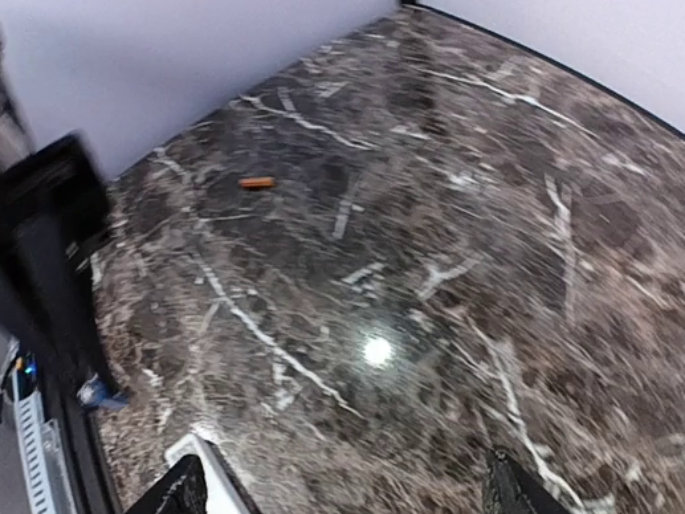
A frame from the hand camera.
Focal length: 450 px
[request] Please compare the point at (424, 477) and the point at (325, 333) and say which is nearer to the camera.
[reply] the point at (424, 477)
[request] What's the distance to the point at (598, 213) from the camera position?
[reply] 15.4 in
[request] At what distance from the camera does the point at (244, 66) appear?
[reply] 27.8 in
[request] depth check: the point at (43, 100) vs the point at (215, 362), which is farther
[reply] the point at (43, 100)
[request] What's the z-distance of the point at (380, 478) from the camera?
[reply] 12.4 in
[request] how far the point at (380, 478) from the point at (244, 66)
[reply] 25.7 in
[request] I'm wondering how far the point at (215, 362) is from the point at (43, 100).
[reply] 19.5 in
